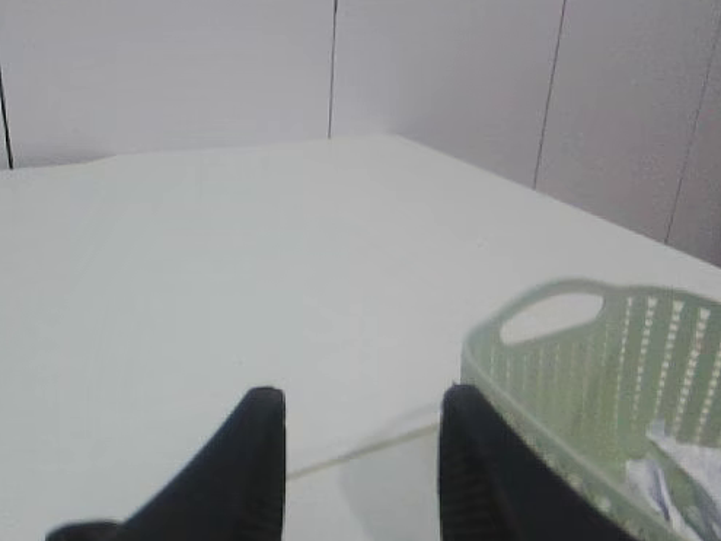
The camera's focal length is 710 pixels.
1. How much more forward travel do the fingers need to be level with the pale green basket at x=680, y=359, in meters? Tell me briefly.
Still 0.208 m.
2. how far is the pale green basket at x=680, y=359 off the gripper centerline, left or right, in meters? Reply in plain English.
0.157 m right to line up with the pale green basket at x=680, y=359.
